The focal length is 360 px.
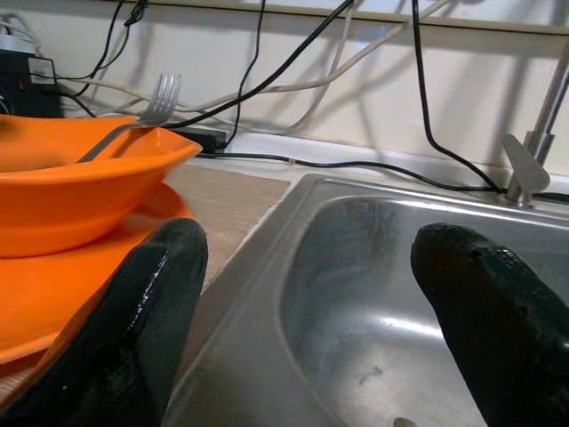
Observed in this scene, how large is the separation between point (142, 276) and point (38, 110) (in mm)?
609

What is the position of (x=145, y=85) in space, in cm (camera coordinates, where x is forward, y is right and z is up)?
(56.6, -22.5, 19.7)

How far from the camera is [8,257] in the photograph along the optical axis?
0.586 ft

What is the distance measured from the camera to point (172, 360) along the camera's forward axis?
0.238 feet

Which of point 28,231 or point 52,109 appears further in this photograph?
point 52,109

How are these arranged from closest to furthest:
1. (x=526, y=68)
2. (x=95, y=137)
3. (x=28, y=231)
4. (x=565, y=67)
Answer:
(x=28, y=231) < (x=95, y=137) < (x=565, y=67) < (x=526, y=68)

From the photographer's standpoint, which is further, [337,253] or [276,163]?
[276,163]

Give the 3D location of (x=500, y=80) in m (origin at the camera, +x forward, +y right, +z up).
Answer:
(0.467, 0.282, 0.169)

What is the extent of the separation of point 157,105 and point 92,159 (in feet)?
0.226

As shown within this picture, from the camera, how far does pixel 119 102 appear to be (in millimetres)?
576

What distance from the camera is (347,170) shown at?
0.524 meters

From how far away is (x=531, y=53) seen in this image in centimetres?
45.1

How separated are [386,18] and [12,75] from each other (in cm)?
51.8

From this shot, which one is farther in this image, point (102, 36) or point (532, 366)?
point (102, 36)

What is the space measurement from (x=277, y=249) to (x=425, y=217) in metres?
0.251

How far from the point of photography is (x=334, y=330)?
0.428 metres

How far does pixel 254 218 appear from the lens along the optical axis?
0.993 ft

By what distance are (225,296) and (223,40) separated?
17.58 inches

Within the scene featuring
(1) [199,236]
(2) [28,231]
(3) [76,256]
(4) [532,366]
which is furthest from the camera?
(3) [76,256]

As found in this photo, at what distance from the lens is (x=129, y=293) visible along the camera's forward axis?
6.3cm

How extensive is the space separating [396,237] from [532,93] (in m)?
0.266

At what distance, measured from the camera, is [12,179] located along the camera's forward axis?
12.7 centimetres

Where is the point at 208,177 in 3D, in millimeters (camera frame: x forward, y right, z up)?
(412, -90, 36)
